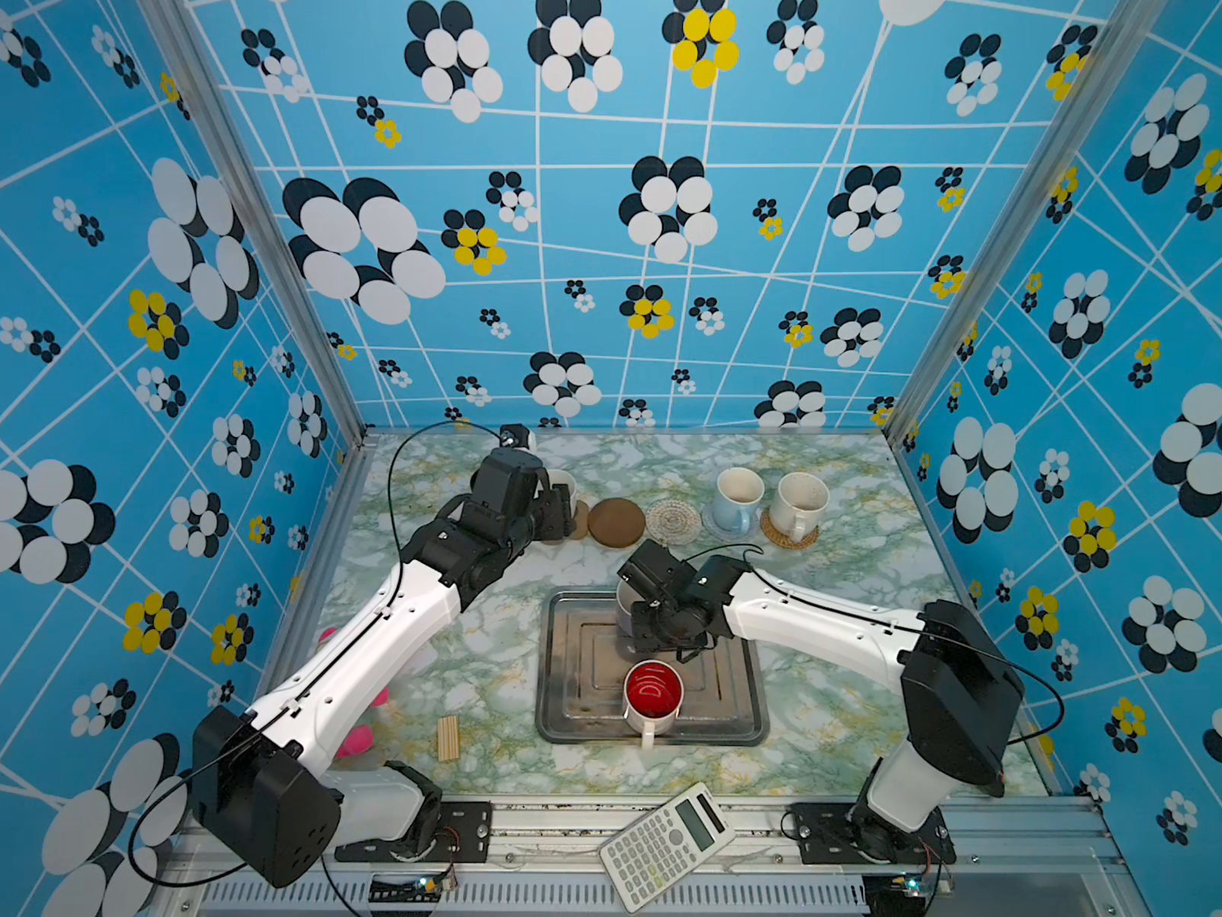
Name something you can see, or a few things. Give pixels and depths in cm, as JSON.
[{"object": "small wooden block", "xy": [447, 727], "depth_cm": 82.8}]
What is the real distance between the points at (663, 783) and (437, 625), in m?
0.474
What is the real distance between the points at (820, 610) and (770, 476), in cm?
65.6
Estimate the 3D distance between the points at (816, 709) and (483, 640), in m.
0.534
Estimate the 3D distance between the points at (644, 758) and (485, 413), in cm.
75.9
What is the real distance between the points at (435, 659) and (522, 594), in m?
0.176
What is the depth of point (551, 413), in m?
1.240
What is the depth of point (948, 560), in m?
1.077
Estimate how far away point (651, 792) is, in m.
0.788
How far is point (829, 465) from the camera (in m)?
1.163
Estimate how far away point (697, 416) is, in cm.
125.8
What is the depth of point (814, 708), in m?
0.860
